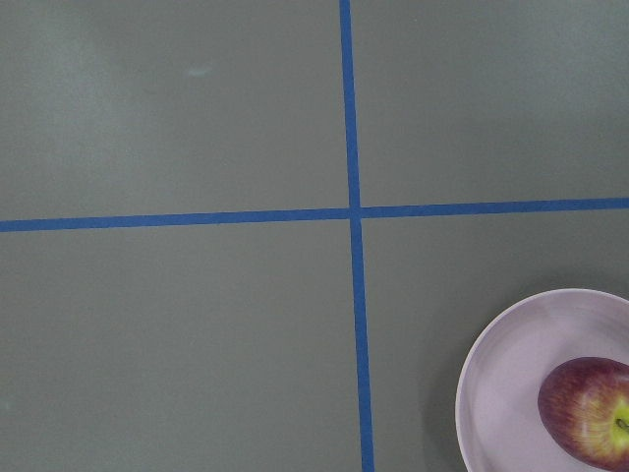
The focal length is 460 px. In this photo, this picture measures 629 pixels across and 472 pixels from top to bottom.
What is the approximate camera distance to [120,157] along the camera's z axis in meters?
0.42

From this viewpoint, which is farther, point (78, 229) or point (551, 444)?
point (78, 229)

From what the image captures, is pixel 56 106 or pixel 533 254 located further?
pixel 56 106

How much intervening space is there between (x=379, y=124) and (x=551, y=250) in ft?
0.62

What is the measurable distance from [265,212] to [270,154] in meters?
0.05

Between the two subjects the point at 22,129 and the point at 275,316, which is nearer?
the point at 275,316

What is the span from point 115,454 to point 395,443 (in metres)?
0.23

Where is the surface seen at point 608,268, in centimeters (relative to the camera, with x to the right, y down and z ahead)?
(25.6, 2.7, 39.6)

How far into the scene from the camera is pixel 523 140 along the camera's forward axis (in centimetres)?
41.5

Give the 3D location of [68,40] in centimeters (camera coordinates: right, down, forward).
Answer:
(-23.7, -19.0, 43.8)

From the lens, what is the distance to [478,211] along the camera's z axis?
407 millimetres

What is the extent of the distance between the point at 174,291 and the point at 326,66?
0.819ft

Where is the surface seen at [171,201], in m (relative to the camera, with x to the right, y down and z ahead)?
(-0.129, -0.033, 0.412)

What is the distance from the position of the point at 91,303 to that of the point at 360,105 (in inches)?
11.76

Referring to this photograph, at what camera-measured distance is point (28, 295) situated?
15.79 inches

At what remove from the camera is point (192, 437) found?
381mm

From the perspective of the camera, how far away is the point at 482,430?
37.2cm

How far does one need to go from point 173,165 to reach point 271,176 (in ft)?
0.30

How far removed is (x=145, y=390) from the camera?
1.272ft

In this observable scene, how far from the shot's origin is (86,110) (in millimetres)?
426

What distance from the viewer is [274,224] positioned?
408 mm
